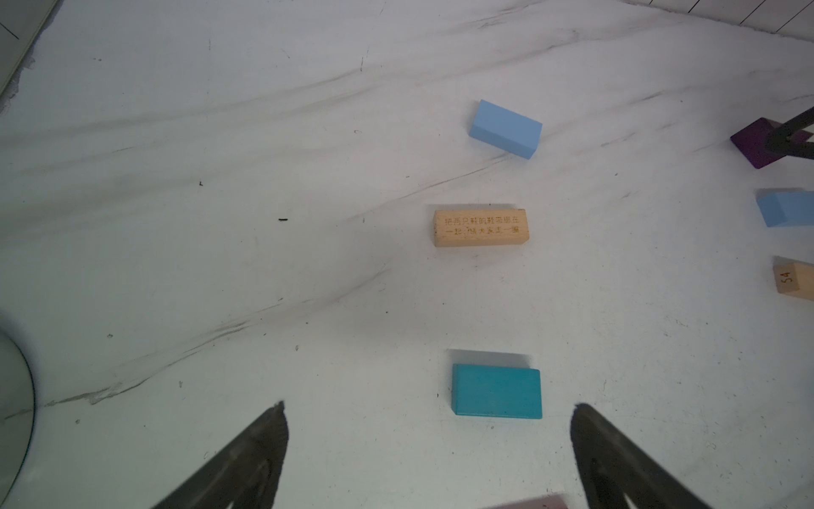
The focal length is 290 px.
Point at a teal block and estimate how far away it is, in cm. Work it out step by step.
Position in the image: (497, 391)
Opposite edges: (452, 389), (541, 394)
Apparent size = sqrt((541 - 452)^2 + (394 - 389)^2) = 89 px
Real size ≈ 6.2 cm
Distance from the camera = focal length * real size / apparent size = 290 * 6.2 / 89 = 20.2 cm
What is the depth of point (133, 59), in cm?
23.5
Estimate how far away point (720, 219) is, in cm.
26.8
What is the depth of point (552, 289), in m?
0.229
